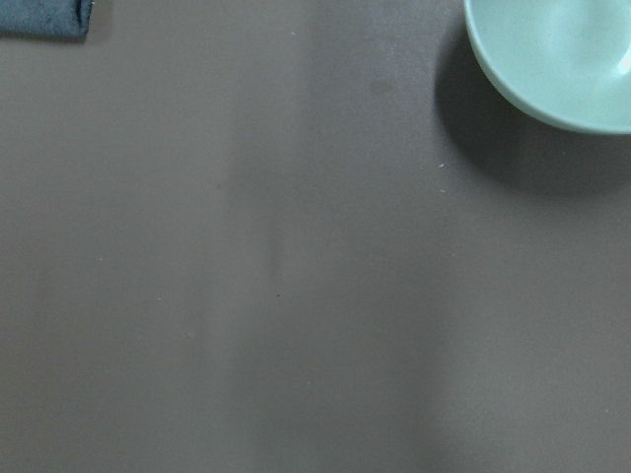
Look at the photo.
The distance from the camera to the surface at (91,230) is 0.295 meters.
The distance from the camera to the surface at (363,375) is 0.266 meters.
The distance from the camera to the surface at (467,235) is 0.256 meters.
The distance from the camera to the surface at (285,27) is 0.273 meters.
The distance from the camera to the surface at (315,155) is 0.270 meters.
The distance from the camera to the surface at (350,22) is 0.266 meters.
